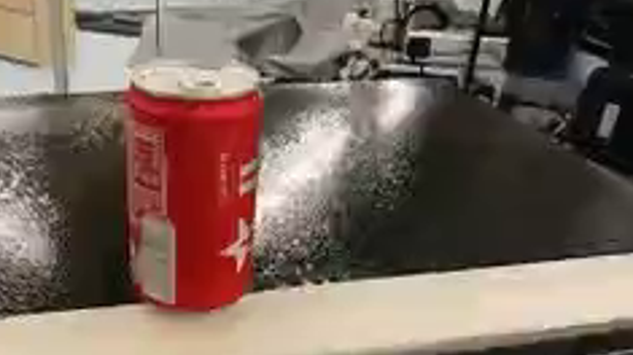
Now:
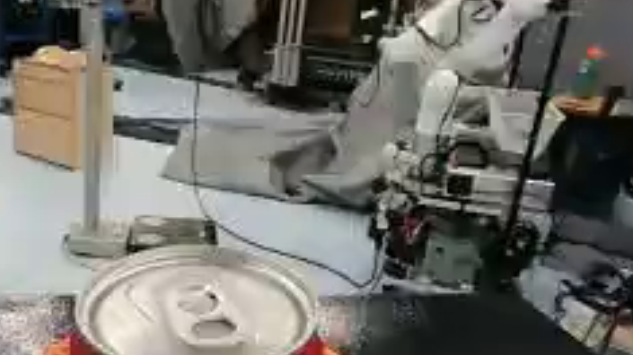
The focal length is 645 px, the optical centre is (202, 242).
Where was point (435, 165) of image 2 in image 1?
[395, 30]
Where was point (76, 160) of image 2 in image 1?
[42, 55]
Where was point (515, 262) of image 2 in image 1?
hidden
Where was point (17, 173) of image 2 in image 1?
out of view
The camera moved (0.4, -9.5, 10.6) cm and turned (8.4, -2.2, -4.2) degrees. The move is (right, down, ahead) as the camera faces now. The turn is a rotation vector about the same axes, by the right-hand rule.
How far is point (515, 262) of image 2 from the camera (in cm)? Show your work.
Same point in image 1: hidden, so can't triangulate
Depth ≈ 220.4 cm
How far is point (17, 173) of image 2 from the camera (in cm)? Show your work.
Same point in image 1: out of view, so can't triangulate
Depth ≈ 350.6 cm
